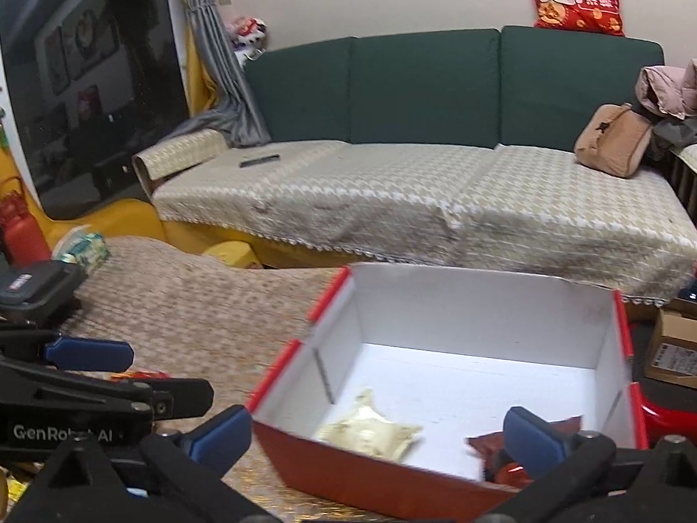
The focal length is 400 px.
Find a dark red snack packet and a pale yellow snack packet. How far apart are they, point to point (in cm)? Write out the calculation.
Dark red snack packet: pixel (487, 442), depth ~ 32.0 cm
Pale yellow snack packet: pixel (369, 431), depth ~ 33.6 cm
Gap across the image ~ 10.0 cm
Depth gap = 33.6 - 32.0 = 1.6 cm
Straight-line distance = sqrt(gap across the image**2 + depth gap**2) = sqrt(10.0**2 + 1.6**2) = 10.1 cm
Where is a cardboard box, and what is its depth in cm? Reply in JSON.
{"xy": [690, 348], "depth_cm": 70.4}
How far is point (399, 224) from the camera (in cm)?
106.8
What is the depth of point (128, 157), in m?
1.794
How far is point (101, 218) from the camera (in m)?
1.338
